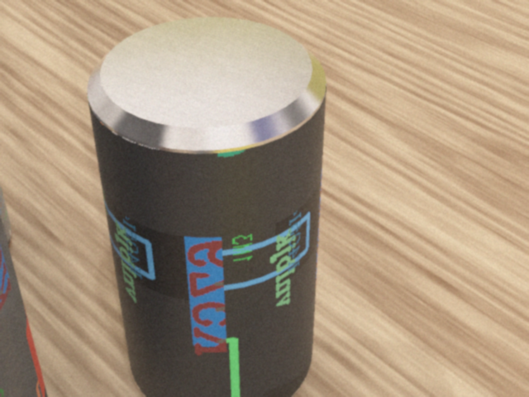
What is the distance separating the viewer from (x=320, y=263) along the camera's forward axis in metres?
0.349

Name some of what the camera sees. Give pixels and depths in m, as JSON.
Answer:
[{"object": "can", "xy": [212, 203], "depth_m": 0.222}]

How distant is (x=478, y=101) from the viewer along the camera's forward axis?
1.450ft

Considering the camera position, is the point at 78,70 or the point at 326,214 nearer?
the point at 326,214

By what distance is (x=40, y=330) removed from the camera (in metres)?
0.322

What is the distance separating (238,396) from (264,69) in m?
0.108

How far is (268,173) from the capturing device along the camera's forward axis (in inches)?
8.72

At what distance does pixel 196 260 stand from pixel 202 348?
37 millimetres

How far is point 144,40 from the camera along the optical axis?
24.5 centimetres

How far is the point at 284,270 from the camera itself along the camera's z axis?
0.249m

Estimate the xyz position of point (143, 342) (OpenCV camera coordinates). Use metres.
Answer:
(-0.038, 0.046, 0.270)

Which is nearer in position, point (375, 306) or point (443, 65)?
point (375, 306)

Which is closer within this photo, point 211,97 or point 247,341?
point 211,97

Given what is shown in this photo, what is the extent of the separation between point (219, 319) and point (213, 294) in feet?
0.036

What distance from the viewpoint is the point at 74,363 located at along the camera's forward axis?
12.19 inches

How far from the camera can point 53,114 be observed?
433 millimetres

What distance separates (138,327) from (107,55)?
0.282 feet

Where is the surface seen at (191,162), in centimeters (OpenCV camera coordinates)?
(-1.8, -0.9, 21.3)
